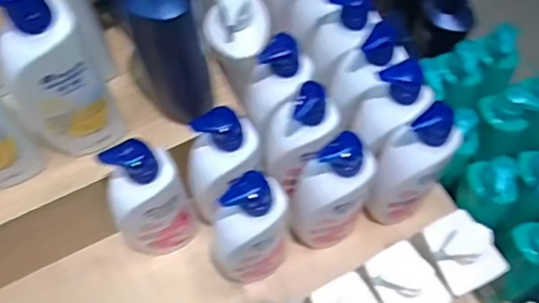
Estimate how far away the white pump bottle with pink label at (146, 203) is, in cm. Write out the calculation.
Endpoints: (127, 139), (167, 253)
Real span ≈ 13.0 cm
Apparent span = √((167 - 127)² + (253 - 139)²) = 121 px
Focal length ≈ 560 px
Depth = focal length · real span / apparent span = 560 · 13.0 / 121 = 60.2 cm
